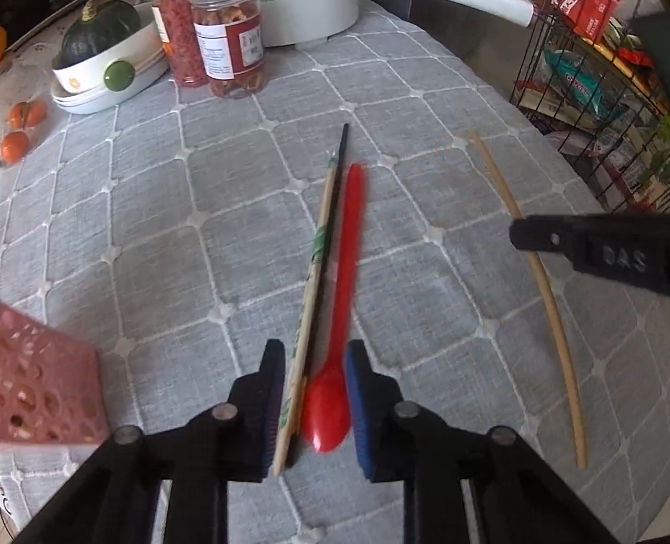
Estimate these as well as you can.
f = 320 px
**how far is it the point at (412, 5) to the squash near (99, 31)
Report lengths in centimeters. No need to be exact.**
Straight line: 47 centimeters.

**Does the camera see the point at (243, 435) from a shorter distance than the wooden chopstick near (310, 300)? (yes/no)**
Yes

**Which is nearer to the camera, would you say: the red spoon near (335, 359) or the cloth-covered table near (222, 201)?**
The nearer one is the red spoon.

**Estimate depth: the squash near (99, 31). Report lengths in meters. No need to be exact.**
Roughly 0.19 meters from the viewpoint.

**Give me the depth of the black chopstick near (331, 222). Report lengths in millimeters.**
I'd say 204 millimeters.

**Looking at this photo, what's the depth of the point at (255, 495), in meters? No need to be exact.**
0.14 meters or so.

